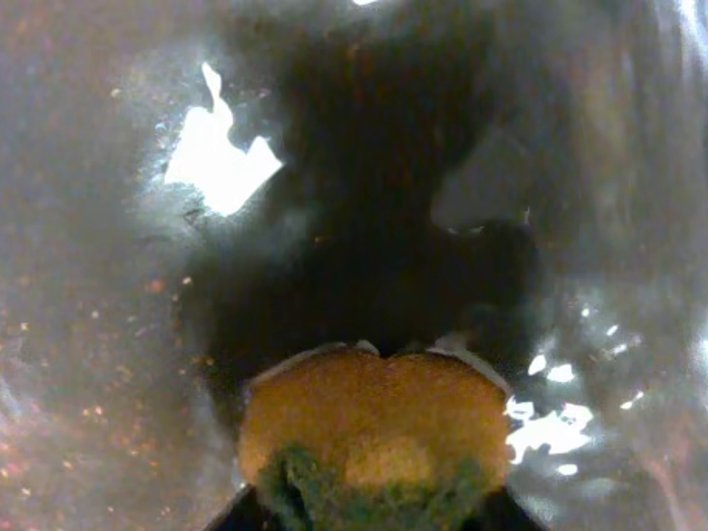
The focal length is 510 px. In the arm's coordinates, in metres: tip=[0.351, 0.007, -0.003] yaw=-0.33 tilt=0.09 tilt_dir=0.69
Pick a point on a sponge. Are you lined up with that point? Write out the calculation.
Sponge: pixel (356, 418)
Where the gripper would land: (374, 462)
Offset right in the image ≈ -0.003 m
Offset up in the image ≈ 0.018 m
Image right, in the arm's axes = (cos(yaw), sin(yaw)) = (cos(-0.33), sin(-0.33)) = (0.946, -0.324)
Image up, in the arm's axes = (-sin(yaw), cos(yaw)) = (0.324, 0.946)
Move = offset right × image right + offset up × image up = -0.003 × (0.946, -0.324) + 0.018 × (0.324, 0.946) = (0.003, 0.018) m
New position = tip + move = (0.351, 0.007) + (0.003, 0.018) = (0.354, 0.025) m
Length of the move = √(0.003² + 0.018²) = 0.018 m
Lined up (within 0.02 m)? 0.018 < 0.02, so yes
